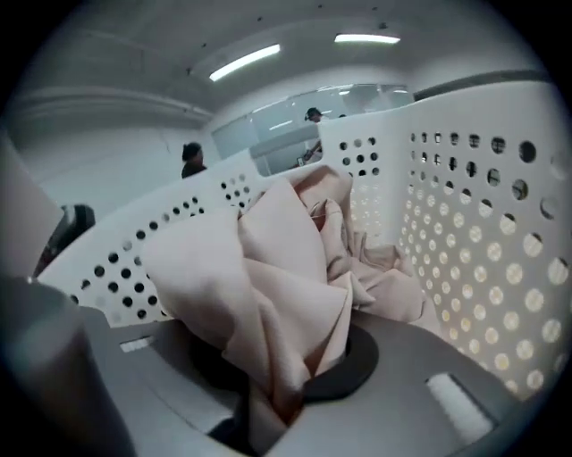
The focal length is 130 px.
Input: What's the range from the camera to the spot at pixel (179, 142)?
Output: Estimated at 81.2 in.
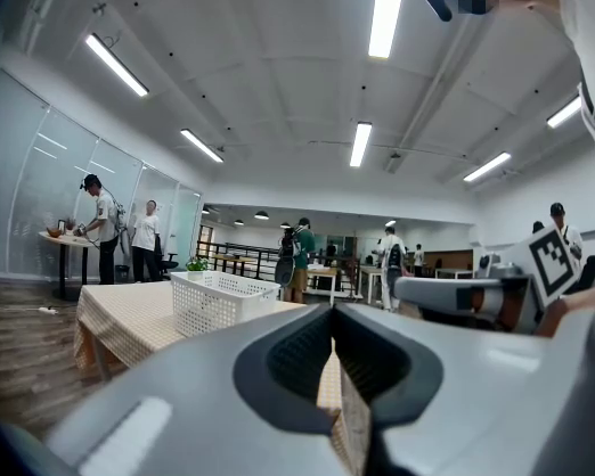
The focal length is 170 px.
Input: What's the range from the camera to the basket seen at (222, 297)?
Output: Estimated at 19.1 in.
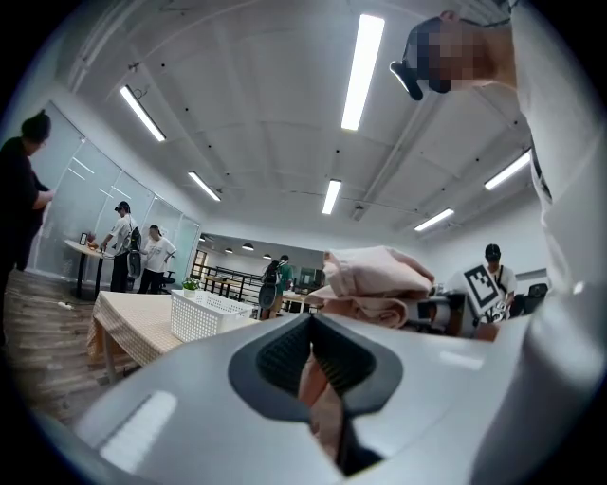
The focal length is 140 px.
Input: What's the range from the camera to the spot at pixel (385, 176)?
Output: Estimated at 107.6 in.
